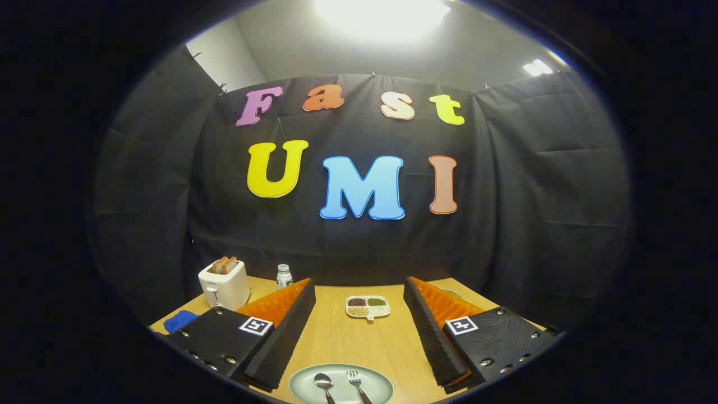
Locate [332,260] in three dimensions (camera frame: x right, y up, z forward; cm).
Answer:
(-13.7, -26.0, 77.8)

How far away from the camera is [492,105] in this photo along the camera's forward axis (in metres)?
0.737

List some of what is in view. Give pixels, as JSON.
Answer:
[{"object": "metal fork", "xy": [354, 380]}, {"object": "black cloth booth wall", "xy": [533, 224]}]

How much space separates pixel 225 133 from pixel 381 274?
120.5cm

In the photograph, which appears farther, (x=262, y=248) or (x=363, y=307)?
(x=262, y=248)

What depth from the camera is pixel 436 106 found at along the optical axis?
793 mm

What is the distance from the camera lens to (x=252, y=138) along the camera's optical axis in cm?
75.0

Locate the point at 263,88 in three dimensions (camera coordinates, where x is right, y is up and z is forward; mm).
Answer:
(-598, 827, 741)

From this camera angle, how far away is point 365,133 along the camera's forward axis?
0.772 m

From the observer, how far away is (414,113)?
78.3 cm

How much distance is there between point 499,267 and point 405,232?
2.024 feet

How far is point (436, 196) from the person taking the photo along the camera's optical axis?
0.794m

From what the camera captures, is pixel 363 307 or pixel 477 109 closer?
pixel 363 307

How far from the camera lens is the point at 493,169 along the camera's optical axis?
78.8cm

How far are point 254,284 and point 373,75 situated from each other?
4.554 feet

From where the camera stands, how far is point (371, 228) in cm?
78.1

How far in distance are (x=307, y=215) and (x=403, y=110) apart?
2.416 ft
